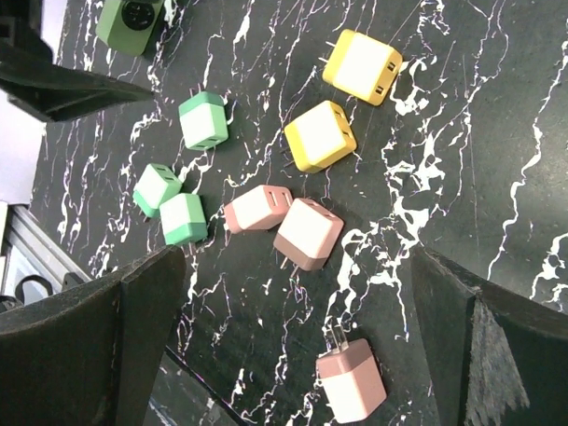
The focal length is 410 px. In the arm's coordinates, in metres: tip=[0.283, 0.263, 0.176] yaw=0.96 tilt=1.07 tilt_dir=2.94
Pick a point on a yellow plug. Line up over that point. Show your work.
Yellow plug: at (363, 64)
Where the gripper would land: (438, 243)
Offset right in the image ~ -0.040 m
Offset up in the image ~ 0.127 m
Image right, in the arm's axes = (cos(yaw), sin(yaw)) = (cos(0.96), sin(0.96)) = (0.574, 0.819)
Image up, in the arm's axes = (-sin(yaw), cos(yaw)) = (-0.819, 0.574)
Move = offset right * image right + offset up * image up = -0.040 * (0.574, 0.819) + 0.127 * (-0.819, 0.574) = (-0.127, 0.040) m
Target = tip + move = (0.283, 0.263) + (-0.127, 0.040) = (0.156, 0.303) m
Length of the move = sqrt((-0.127)**2 + 0.040**2) = 0.133 m
Already lined up (within 0.02 m)? 0.133 >= 0.02, so no
